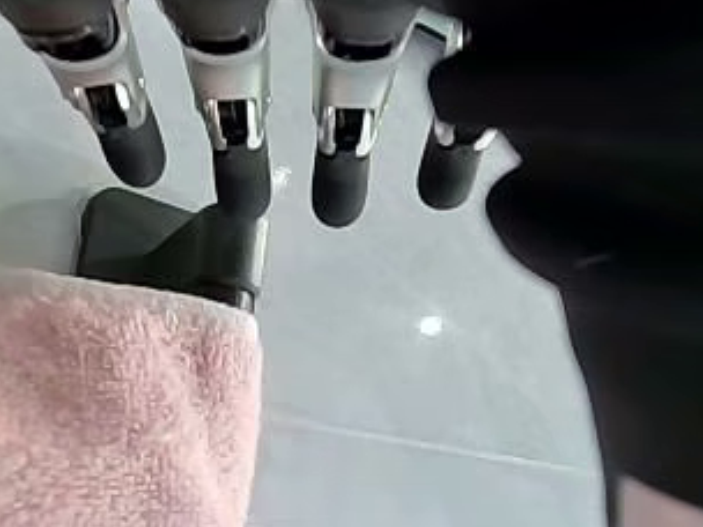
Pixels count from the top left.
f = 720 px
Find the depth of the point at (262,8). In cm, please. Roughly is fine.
Around 12 centimetres.
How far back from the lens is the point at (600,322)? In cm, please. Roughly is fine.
Looks like 7 centimetres.
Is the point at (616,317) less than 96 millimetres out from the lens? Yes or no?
yes
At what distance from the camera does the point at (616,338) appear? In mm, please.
About 71 millimetres from the camera.
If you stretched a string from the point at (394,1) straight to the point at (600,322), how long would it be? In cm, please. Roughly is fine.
My estimate is 5 centimetres.
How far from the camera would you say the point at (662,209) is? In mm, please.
63 millimetres.
